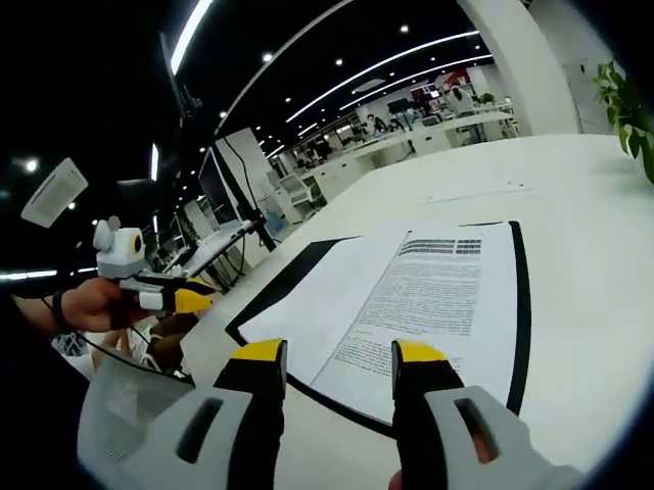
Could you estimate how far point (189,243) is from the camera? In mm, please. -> Roughly 1215 mm.
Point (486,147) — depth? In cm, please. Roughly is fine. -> Roughly 64 cm.
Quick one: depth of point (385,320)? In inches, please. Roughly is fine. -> Roughly 9 in.
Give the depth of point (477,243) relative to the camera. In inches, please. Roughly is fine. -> Roughly 10 in.
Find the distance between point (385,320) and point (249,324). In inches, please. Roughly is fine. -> Roughly 10 in.
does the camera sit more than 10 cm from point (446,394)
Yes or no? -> No.
